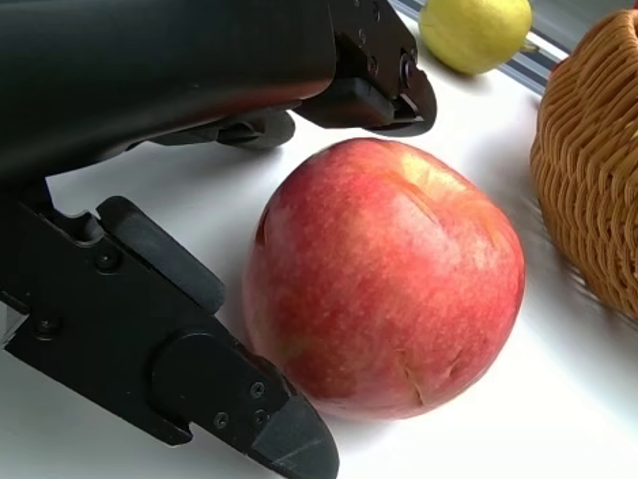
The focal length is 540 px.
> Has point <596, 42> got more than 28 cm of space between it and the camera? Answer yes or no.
No.
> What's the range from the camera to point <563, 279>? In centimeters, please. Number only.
23.5
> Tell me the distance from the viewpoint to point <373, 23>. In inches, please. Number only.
5.0
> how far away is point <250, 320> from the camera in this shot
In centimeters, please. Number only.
13.5
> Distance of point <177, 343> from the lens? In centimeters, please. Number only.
9.2
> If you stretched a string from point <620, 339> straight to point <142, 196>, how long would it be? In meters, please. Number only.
0.198
